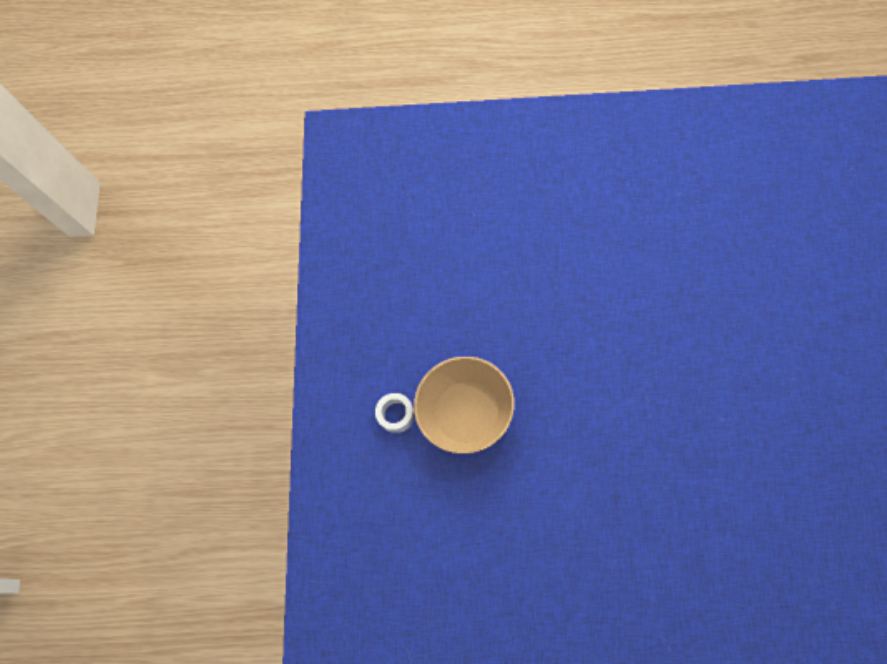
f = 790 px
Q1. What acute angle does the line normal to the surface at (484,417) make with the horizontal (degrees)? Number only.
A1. 90

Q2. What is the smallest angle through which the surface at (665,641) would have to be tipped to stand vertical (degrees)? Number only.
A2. 90

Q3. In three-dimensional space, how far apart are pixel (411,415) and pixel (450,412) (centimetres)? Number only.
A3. 5.2

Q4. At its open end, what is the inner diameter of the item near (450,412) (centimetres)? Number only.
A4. 11.8

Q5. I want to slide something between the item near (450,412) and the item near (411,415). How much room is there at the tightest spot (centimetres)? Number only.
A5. 1.1

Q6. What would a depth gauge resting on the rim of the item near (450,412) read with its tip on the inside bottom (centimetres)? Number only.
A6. 3.9

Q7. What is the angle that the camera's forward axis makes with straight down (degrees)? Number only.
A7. 22

